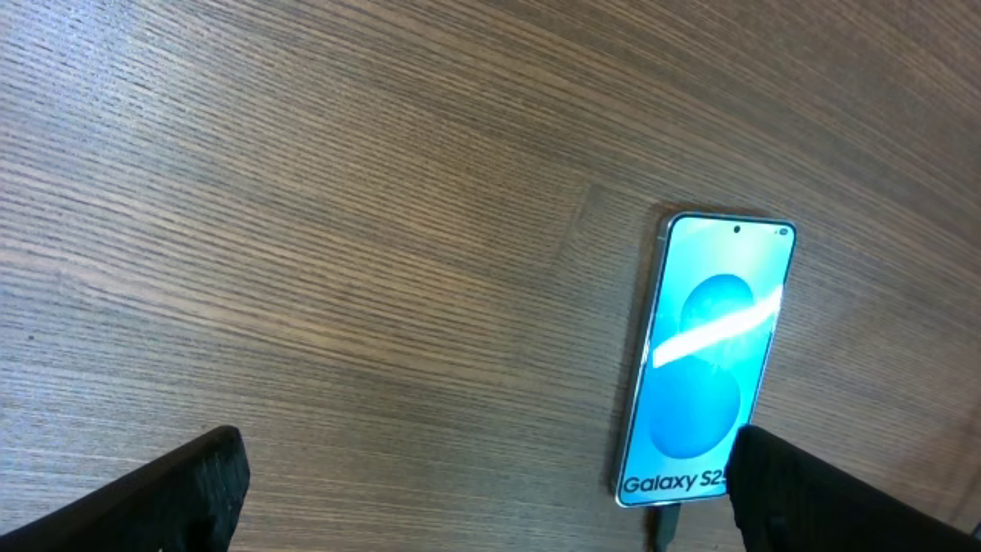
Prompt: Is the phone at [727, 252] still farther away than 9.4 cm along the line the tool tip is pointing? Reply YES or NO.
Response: YES

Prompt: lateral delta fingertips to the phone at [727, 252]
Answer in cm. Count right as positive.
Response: 11

